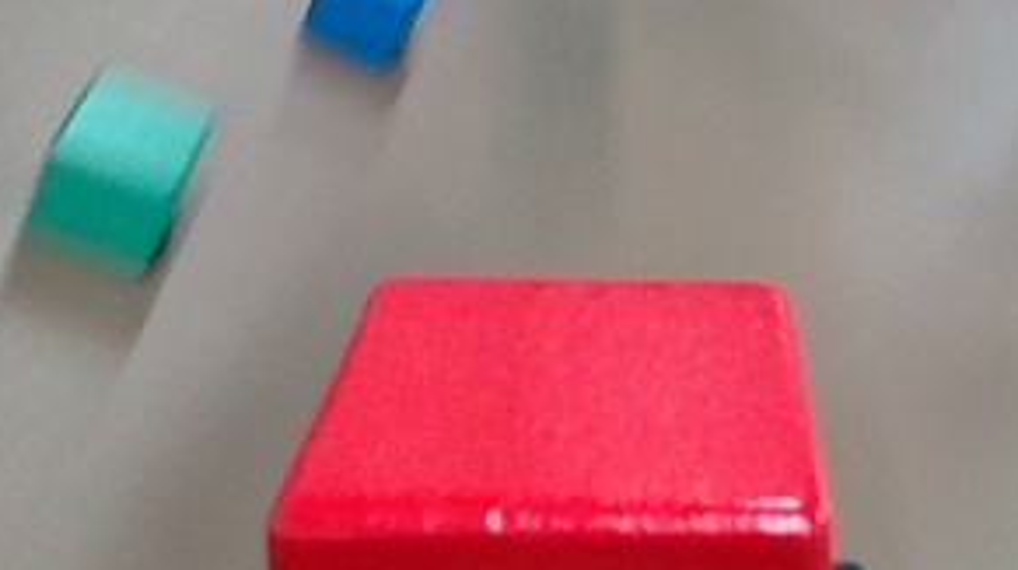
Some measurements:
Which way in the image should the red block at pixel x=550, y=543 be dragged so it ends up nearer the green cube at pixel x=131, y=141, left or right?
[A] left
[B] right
[A]
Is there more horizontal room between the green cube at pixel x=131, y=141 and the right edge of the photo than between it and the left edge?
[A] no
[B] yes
[B]
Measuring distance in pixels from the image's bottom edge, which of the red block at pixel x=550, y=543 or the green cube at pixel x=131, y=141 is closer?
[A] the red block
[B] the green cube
[A]
